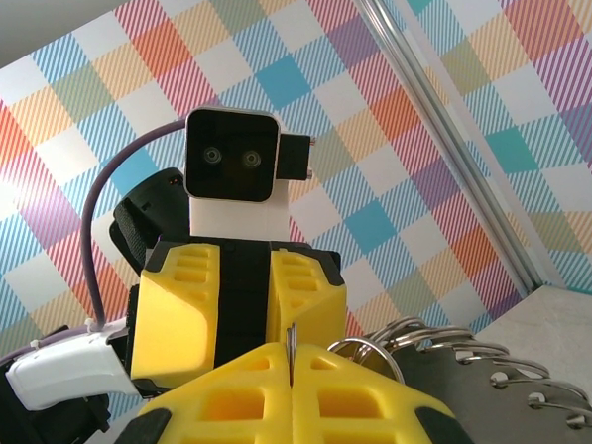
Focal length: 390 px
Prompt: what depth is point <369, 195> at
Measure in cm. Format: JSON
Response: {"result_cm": 83}

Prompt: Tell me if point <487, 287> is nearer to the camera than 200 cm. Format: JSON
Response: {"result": true}

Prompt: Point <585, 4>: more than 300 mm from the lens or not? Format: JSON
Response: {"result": true}

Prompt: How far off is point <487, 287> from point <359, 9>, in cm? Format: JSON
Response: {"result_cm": 67}

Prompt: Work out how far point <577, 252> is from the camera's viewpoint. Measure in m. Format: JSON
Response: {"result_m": 0.72}

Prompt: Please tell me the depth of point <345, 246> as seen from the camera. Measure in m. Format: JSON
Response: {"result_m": 0.82}

